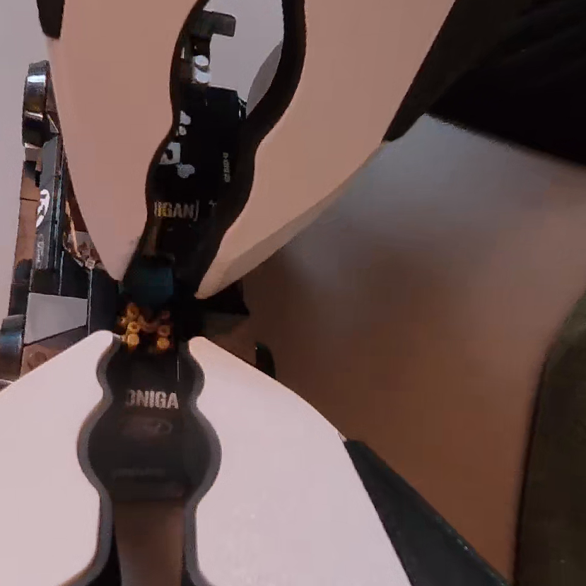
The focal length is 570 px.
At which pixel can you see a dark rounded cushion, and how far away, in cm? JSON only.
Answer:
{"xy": [544, 66], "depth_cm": 31.0}

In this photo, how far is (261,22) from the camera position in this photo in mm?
286

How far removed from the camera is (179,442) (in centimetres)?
14.1

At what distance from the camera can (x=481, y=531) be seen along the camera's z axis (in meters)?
0.200

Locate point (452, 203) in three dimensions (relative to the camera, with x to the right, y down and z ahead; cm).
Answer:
(6.2, -3.3, 27.5)

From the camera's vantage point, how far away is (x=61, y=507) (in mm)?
71

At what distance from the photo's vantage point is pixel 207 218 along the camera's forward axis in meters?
0.167

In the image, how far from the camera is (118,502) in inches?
5.99

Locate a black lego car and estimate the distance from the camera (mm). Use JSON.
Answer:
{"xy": [44, 220], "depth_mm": 159}

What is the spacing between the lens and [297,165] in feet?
0.417

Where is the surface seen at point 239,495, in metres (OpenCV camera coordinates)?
(-0.008, 0.030, 0.080)

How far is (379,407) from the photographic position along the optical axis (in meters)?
0.208
